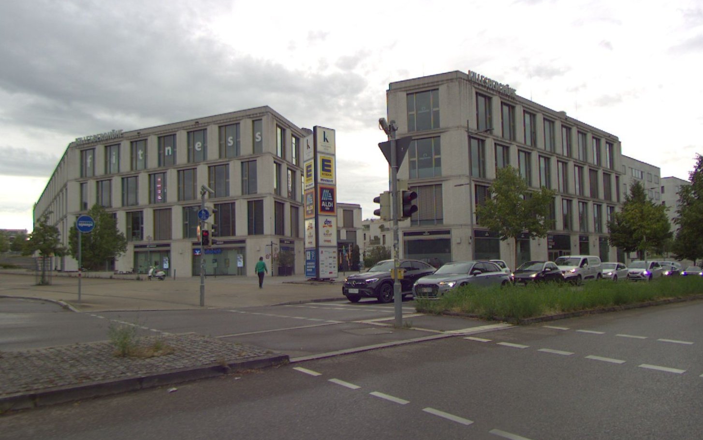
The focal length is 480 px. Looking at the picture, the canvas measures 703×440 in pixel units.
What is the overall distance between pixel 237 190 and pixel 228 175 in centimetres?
196

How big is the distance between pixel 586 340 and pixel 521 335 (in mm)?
1010

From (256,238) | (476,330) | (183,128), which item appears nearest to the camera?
(476,330)

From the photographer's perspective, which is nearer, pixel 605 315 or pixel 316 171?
pixel 605 315

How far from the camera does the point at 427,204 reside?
136 feet

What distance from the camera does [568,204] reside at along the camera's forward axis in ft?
182

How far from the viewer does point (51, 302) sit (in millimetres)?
15077

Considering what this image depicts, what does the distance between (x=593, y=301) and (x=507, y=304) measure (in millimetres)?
4268

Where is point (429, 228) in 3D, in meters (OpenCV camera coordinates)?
(6.50, 0.69, 40.98)

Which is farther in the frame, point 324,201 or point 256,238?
point 256,238

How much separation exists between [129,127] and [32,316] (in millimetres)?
48420

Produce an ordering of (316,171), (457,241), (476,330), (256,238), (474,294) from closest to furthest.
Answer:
(476,330) → (474,294) → (316,171) → (457,241) → (256,238)

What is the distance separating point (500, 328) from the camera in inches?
366

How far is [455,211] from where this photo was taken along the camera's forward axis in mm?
40365

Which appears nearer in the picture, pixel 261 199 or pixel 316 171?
pixel 316 171

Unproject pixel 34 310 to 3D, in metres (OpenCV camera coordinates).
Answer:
(-8.83, 2.41, 12.53)

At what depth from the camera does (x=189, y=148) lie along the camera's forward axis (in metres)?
51.6

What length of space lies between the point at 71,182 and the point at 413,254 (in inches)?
1713

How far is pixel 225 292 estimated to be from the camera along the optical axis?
1944cm

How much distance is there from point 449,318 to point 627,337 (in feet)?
10.7

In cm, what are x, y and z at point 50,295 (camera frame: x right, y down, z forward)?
(-1212, 290, 1814)

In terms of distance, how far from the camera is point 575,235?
182 feet

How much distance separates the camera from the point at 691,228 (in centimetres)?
2680
